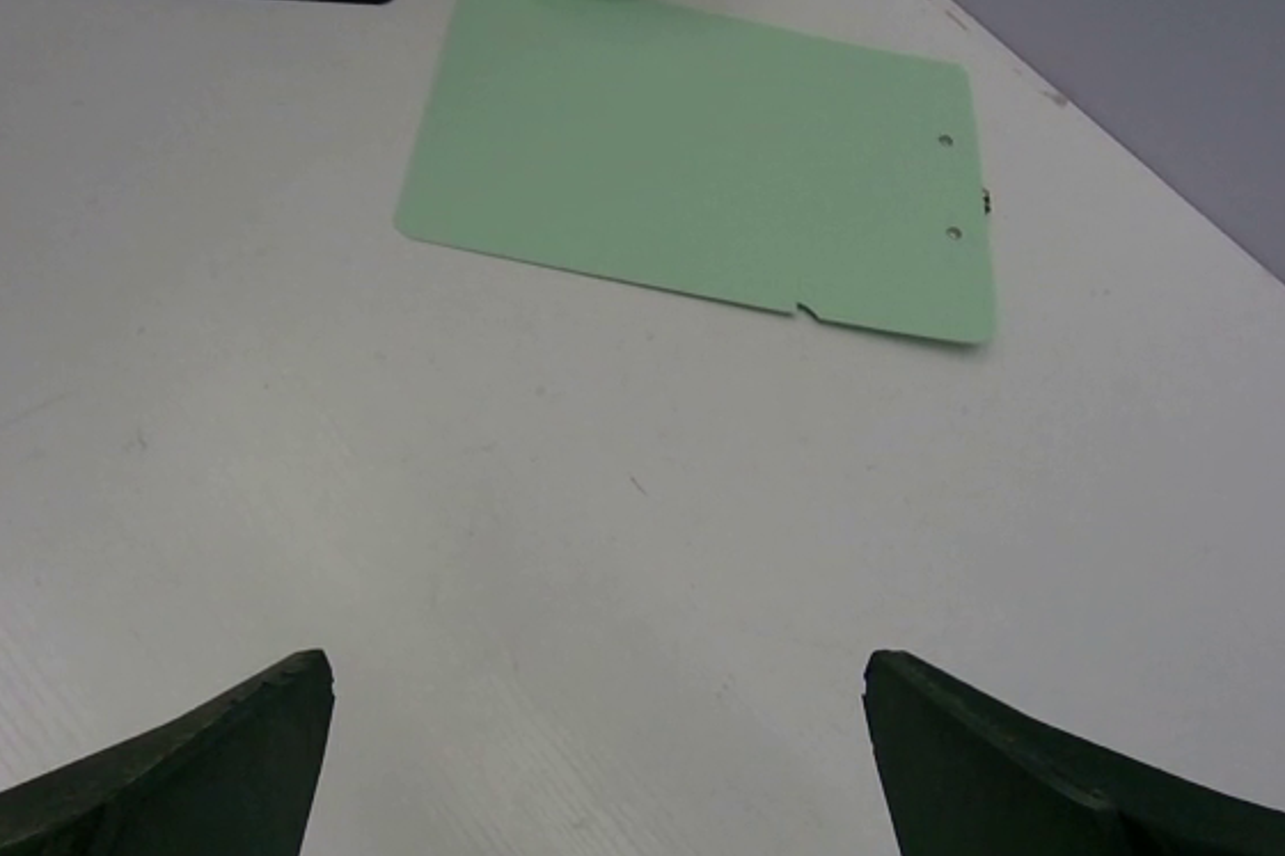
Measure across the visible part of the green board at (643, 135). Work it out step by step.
Physical size ≈ 31.1 cm
Opposite edges: (433, 94), (981, 203)
Apparent size = √((981 − 433)² + (203 − 94)²) = 559 px
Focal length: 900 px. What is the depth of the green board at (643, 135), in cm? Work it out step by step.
Distance from the camera = focal length × physical size / apparent size = 900 × 31.1 / 559 = 50.1 cm
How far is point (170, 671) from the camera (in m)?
0.329
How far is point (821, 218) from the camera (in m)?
0.486
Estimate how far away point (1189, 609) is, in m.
0.426
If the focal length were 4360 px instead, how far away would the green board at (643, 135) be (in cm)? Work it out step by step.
Distance from the camera = focal length × physical size / apparent size = 4360 × 31.1 / 559 = 242.6 cm
